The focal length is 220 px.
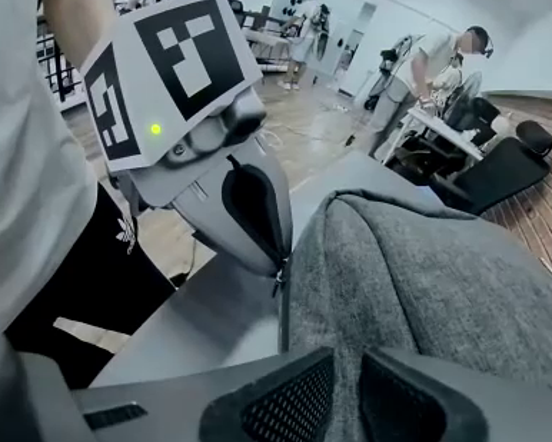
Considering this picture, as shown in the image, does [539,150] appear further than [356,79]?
No

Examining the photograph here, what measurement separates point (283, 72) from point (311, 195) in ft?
14.854

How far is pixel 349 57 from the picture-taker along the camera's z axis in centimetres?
347.0

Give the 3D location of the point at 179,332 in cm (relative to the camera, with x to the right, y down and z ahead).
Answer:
(-8.8, 9.3, 17.8)

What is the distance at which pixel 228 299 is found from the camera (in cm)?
20.4

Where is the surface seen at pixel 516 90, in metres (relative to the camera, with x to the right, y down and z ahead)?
(2.042, -1.325, 1.023)

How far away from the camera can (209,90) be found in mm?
112

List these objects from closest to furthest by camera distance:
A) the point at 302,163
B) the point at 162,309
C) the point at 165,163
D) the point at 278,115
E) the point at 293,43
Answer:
the point at 165,163 → the point at 162,309 → the point at 302,163 → the point at 278,115 → the point at 293,43

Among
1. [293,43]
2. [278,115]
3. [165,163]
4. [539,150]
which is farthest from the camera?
[293,43]

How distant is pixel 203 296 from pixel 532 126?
151.2 cm

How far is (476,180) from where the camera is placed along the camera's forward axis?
86.8cm

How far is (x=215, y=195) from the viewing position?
5.98 inches

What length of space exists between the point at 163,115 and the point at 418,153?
5.429 ft

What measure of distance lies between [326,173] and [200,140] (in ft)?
0.968

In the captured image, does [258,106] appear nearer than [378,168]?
Yes

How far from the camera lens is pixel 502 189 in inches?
26.34

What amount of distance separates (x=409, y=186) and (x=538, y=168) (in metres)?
0.875

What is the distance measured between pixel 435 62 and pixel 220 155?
6.285ft

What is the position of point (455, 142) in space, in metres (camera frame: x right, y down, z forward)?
(1.254, -0.627, 1.178)

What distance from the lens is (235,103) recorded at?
129 mm

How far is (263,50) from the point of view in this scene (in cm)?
338.4

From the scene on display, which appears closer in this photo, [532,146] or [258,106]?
[258,106]

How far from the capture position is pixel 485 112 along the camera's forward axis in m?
1.196
